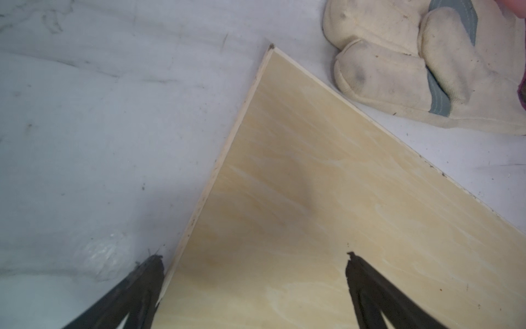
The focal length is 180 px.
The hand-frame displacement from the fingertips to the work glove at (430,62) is 5.0 in to the right, 3.5 in up and 3.6 in forward.
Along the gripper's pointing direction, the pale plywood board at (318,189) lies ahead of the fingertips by 1.6 in.
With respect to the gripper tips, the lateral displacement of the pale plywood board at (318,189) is 1.6 in to the right.
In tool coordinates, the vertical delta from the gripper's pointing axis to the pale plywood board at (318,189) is 0.7 in up.
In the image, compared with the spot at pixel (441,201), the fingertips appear lower.
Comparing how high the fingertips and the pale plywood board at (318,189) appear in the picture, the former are lower.
